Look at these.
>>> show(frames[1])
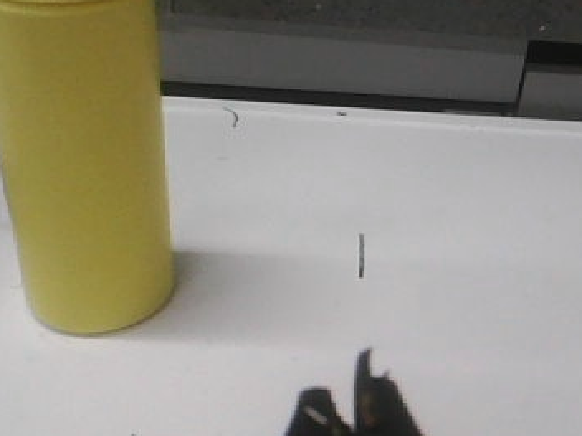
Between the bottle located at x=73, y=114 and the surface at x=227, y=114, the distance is twenty-four centimetres.
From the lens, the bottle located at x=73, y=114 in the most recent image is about twenty-nine centimetres away.
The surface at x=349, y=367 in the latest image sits thirty-three centimetres from the camera.
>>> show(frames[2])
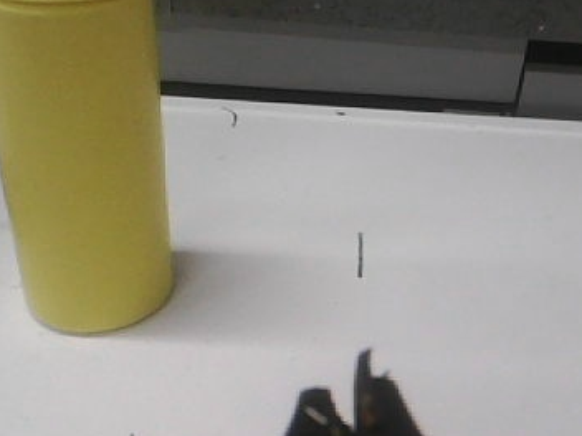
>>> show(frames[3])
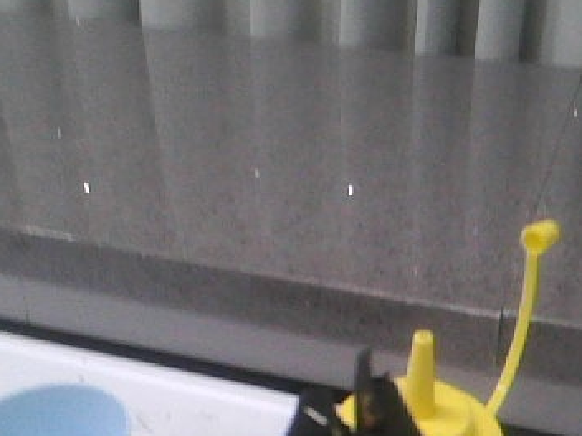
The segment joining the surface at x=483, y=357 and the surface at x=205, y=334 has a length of twenty centimetres.
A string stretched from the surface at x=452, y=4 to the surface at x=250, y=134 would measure forty-four centimetres.
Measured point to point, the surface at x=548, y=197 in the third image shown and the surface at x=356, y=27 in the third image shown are fifty-five centimetres apart.
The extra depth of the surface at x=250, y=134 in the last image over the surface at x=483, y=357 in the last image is thirty centimetres.
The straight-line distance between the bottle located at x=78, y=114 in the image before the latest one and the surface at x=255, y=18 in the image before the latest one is twenty-four centimetres.
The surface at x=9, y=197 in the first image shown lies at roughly thirty-two centimetres from the camera.
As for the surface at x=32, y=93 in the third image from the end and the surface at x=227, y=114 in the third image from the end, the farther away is the surface at x=227, y=114 in the third image from the end.
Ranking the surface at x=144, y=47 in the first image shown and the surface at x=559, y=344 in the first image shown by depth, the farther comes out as the surface at x=559, y=344 in the first image shown.
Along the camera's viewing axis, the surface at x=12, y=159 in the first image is thirty centimetres out.
